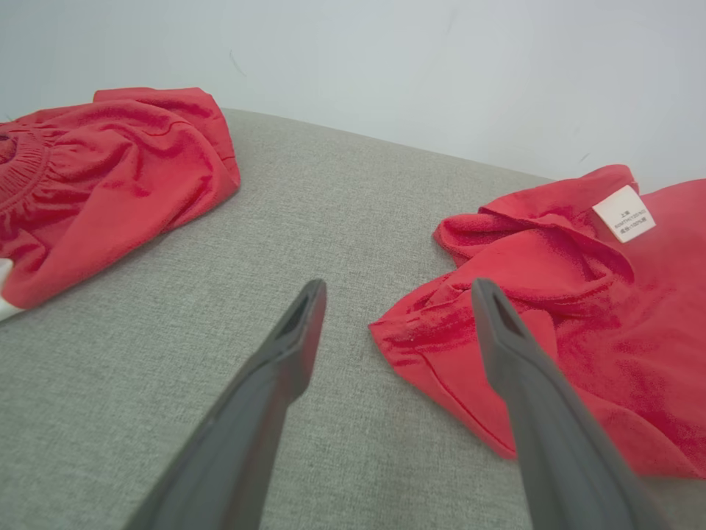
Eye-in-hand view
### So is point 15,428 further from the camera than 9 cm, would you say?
yep

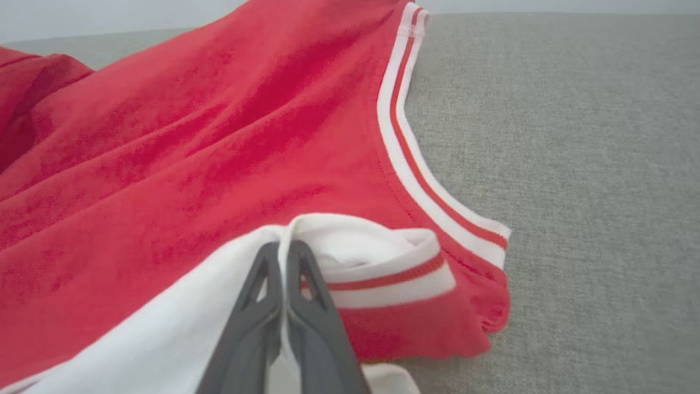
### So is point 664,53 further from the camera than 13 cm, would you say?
yep

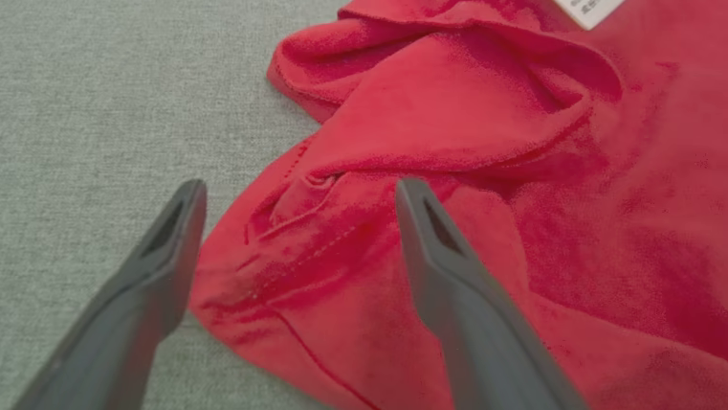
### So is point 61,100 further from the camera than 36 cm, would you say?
nope

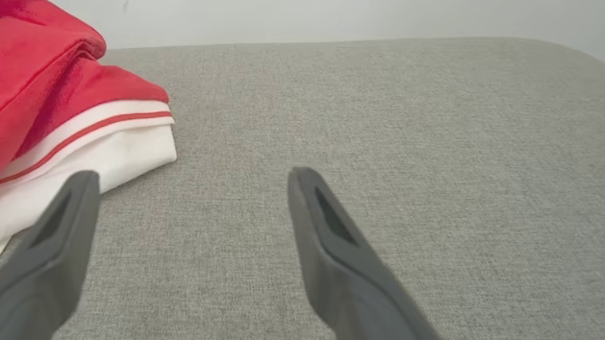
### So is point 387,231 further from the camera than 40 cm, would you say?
nope

